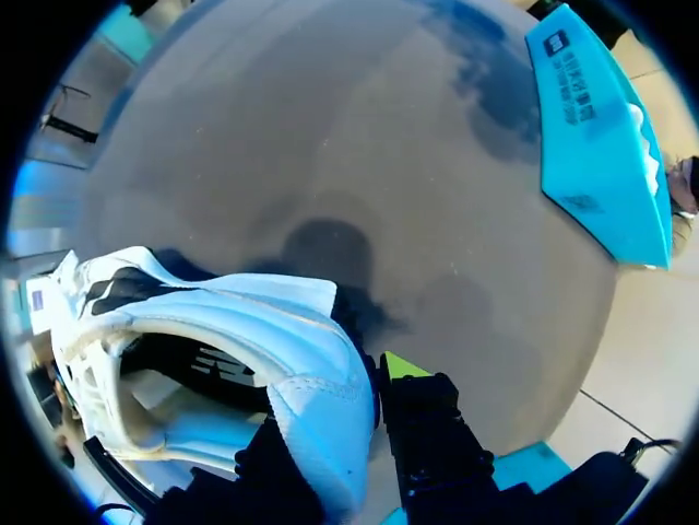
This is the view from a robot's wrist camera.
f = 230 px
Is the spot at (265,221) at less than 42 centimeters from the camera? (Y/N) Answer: Y
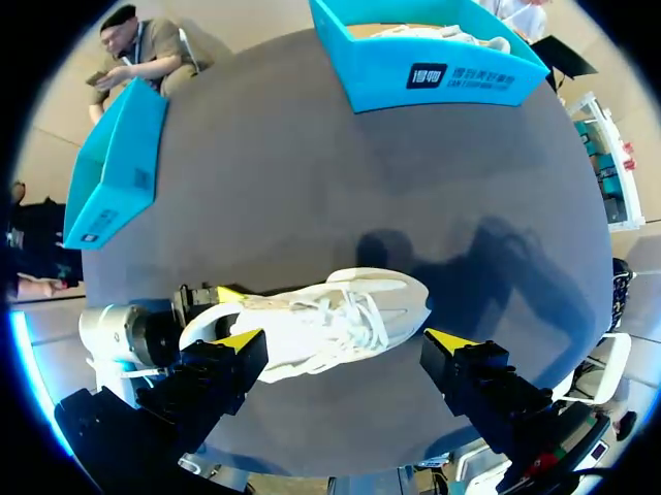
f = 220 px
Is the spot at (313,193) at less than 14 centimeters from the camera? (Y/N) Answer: N
